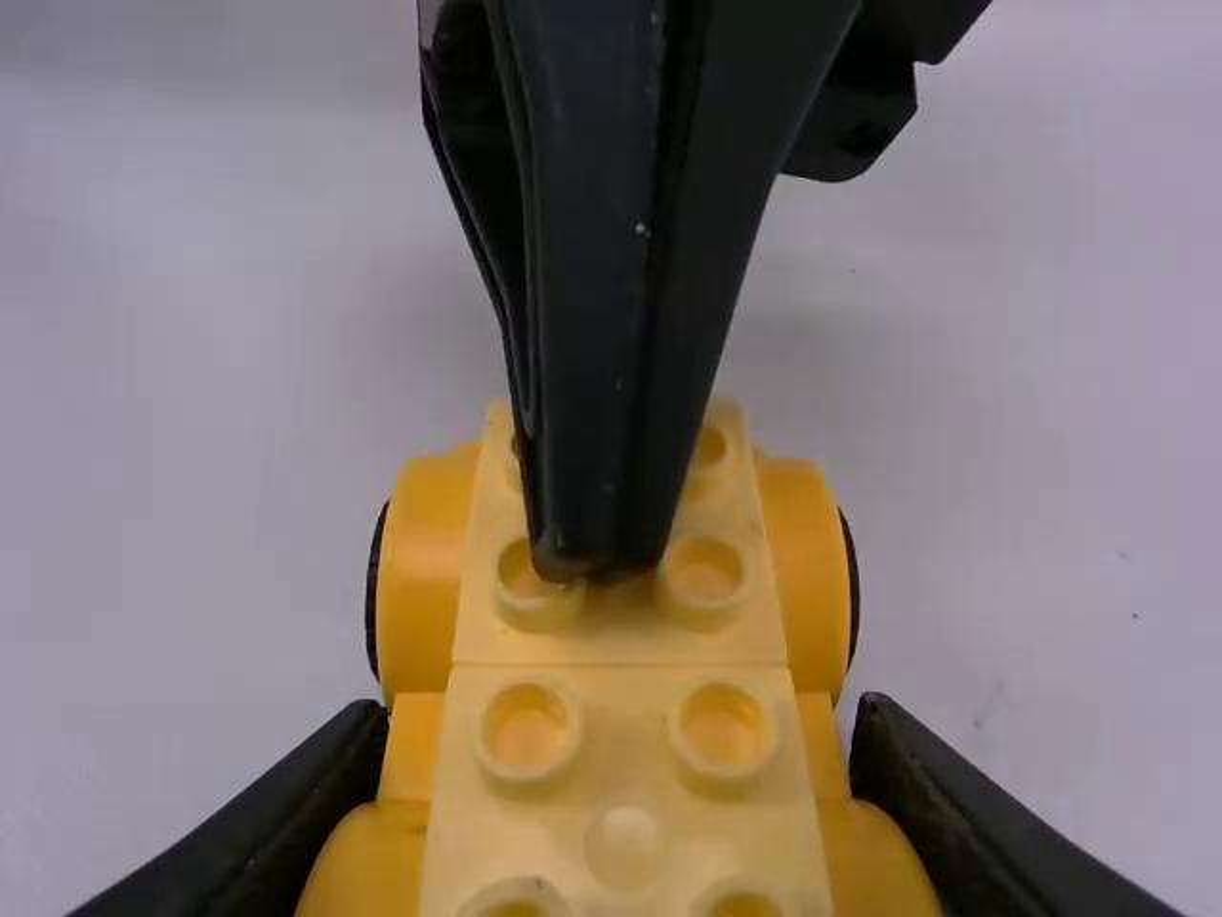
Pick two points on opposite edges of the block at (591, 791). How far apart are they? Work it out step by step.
Actual size ≈ 3.3 cm
Opposite edges: (434, 791), (810, 791)
Size in the image = 810 − 434 = 376 px
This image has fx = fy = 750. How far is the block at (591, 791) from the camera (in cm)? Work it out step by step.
Distance = focal length × actual size / size in the image = 750 × 3.3 / 376 = 6.6 cm
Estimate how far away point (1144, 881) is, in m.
0.096
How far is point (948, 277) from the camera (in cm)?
17.8
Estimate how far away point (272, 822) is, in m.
0.064
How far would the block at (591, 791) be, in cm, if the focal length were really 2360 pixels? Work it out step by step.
Distance = focal length × actual size / size in the image = 2360 × 3.3 / 376 = 20.7 cm
